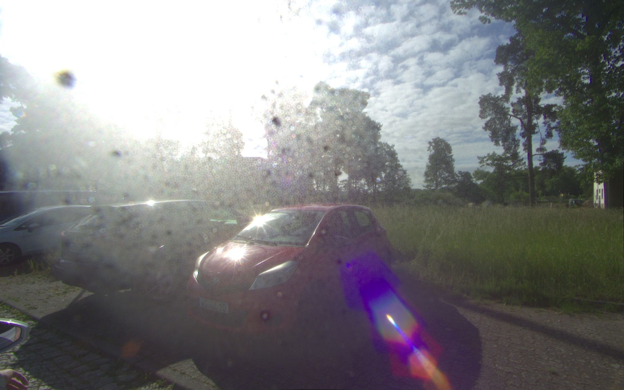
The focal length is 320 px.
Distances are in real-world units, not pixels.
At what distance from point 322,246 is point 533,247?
4.27 metres

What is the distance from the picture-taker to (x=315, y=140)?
51.6 m

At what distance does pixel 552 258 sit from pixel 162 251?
656 centimetres

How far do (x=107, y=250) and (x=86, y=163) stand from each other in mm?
45186

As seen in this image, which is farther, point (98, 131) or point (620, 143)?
point (98, 131)

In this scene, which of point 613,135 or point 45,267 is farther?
point 613,135

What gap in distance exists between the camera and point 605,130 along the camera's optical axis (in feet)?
64.2

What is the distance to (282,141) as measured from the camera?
5212cm

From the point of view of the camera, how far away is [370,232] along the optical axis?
17.6 feet

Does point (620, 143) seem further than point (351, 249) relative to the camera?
Yes

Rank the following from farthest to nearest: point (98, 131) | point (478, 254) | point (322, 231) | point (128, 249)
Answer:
point (98, 131) > point (478, 254) > point (128, 249) > point (322, 231)

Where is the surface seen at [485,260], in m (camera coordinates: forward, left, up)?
(6.00, -3.26, -1.07)

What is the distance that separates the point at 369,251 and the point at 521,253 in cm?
296

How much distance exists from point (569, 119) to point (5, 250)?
1356 inches

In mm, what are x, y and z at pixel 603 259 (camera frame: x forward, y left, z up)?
(5289, -4823, -929)

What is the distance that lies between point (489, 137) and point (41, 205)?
4563 centimetres

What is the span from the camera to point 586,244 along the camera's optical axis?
5.84 metres

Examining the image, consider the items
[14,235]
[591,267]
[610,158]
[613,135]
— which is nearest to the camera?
[591,267]

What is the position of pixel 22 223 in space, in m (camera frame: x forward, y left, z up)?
(8.45, 7.69, -0.58)

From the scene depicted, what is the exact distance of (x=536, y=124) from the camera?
1528 inches

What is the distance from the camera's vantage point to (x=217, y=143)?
71110 mm

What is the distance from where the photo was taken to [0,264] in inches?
316

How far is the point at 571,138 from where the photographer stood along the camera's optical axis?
73.3 ft
